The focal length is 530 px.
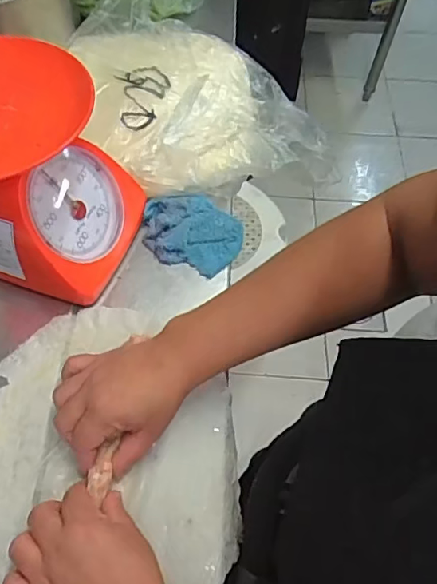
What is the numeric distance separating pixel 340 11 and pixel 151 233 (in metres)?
1.615

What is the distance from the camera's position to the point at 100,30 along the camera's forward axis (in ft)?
2.167

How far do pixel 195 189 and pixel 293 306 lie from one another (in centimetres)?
21.7

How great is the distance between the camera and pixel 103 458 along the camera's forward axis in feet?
1.308

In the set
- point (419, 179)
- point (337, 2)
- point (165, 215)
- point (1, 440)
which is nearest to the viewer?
point (419, 179)

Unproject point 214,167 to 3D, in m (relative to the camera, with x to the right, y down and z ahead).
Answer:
(-0.006, -0.125, 0.530)

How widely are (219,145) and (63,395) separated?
28.6 centimetres

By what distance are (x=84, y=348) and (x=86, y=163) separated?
0.579ft

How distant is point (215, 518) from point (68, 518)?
116 millimetres

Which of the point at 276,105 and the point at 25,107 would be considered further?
the point at 276,105

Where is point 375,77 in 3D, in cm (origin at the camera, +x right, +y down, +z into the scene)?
(56.4, -78.0, 195.5)

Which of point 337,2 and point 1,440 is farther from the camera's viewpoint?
point 337,2

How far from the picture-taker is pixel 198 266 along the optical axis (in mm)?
524

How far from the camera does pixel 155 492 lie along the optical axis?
16.08 inches

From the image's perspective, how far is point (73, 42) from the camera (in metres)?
0.659

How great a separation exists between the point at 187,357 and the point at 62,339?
0.146 metres

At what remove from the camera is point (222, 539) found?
39.7cm

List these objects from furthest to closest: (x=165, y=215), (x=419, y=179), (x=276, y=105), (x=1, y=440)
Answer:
(x=276, y=105), (x=165, y=215), (x=1, y=440), (x=419, y=179)

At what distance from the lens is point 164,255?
1.713 ft

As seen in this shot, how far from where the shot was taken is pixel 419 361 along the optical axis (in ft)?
0.757

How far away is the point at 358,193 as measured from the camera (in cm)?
171.4

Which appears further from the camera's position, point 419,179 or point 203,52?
point 203,52

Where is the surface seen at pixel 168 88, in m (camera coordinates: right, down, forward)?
(-0.059, -0.234, 0.606)
